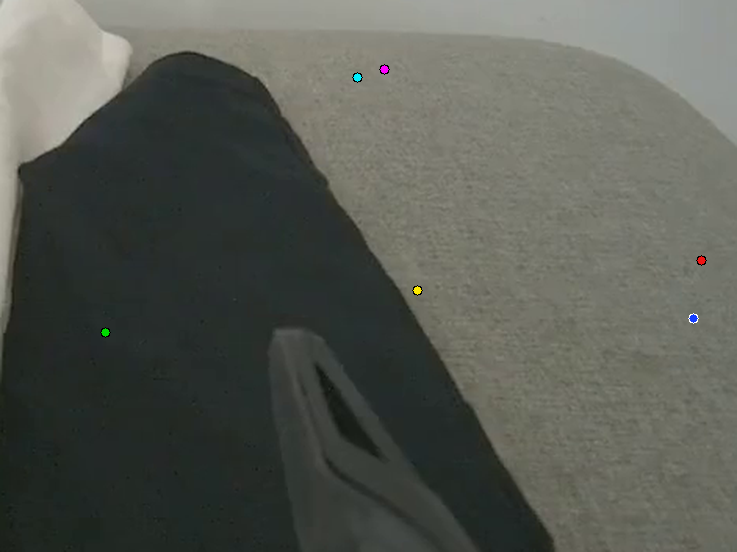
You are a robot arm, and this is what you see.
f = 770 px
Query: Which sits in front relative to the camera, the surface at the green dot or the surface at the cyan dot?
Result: The surface at the green dot
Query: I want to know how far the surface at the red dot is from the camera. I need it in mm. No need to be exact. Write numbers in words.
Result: Three hundred fourteen millimetres
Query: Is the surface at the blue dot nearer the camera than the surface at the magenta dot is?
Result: Yep
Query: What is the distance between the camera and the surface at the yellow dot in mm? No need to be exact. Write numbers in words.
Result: Two hundred fifty-one millimetres
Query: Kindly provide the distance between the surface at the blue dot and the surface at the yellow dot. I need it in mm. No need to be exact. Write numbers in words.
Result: Ninety-two millimetres
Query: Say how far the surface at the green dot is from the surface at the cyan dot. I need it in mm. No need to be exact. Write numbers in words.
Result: Two hundred nine millimetres
